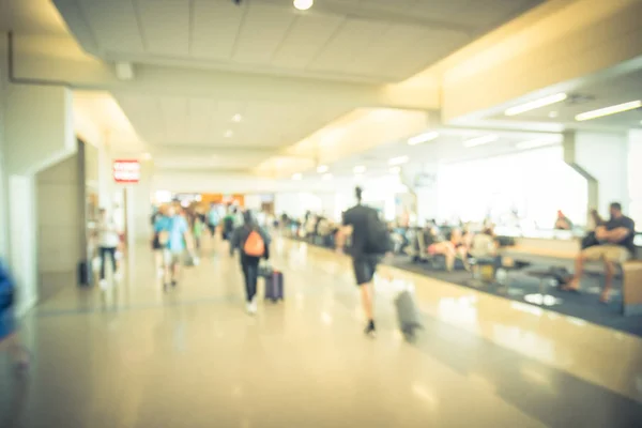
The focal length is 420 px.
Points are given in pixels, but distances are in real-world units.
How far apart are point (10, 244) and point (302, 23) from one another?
5.76m

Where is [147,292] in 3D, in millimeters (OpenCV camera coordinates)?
(-3546, 1604, 8648)

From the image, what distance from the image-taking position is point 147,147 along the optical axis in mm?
17375

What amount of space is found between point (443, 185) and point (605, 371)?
21624 millimetres

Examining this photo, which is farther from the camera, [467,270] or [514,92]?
[467,270]

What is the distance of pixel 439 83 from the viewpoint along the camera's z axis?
10062mm

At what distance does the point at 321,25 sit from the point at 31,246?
6.22 m

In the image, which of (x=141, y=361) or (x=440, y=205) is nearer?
(x=141, y=361)

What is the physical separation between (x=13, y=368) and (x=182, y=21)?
456 cm

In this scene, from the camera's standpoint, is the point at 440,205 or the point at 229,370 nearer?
the point at 229,370

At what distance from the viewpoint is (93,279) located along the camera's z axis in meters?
10.1

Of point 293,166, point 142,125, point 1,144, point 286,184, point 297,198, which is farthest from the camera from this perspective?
point 297,198

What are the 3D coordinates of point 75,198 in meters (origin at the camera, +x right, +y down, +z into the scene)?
(-6.55, -0.41, 11.30)

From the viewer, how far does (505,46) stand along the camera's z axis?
8.00m

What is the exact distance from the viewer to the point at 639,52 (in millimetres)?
5844

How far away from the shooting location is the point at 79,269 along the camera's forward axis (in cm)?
960

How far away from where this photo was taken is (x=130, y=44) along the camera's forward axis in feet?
20.9

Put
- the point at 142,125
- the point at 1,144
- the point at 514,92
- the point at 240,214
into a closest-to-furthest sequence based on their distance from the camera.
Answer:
the point at 1,144, the point at 514,92, the point at 240,214, the point at 142,125

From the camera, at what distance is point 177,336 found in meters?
5.58

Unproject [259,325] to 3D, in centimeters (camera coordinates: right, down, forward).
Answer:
(-88, 159, 605)

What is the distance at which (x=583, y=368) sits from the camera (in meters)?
4.38

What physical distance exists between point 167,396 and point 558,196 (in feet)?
62.7

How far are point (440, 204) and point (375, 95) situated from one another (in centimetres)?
1745
